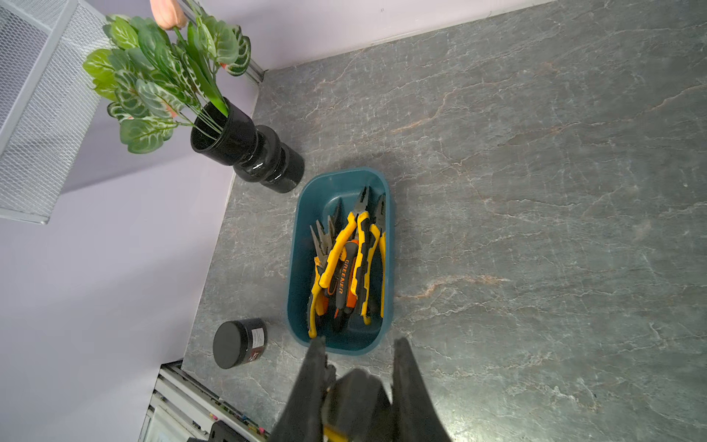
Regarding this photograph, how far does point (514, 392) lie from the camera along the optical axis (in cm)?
28.7

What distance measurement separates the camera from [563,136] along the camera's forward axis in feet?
1.086

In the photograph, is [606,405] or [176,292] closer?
[606,405]

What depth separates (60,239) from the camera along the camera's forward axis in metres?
0.427

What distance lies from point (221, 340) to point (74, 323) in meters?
0.278

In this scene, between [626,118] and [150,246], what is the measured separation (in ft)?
2.725

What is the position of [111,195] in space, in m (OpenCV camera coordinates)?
(-0.474, -0.035, 0.479)

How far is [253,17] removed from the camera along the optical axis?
0.534m

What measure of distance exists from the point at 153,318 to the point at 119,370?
9.9cm

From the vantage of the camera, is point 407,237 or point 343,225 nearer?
point 407,237

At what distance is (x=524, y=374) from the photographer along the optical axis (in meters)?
0.287

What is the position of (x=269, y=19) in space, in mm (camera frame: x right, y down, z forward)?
(-183, -388, 527)

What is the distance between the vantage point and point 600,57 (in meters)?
0.337

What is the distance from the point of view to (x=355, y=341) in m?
0.362

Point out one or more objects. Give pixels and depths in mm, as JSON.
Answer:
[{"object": "black lidded jar", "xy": [239, 341], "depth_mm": 408}, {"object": "dark teal storage box", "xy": [332, 183], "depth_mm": 418}, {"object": "leafy plant", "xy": [150, 136], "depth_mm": 354}]

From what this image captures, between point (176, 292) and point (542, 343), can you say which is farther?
point (176, 292)

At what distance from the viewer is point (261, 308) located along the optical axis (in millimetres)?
476

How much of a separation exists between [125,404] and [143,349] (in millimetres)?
100
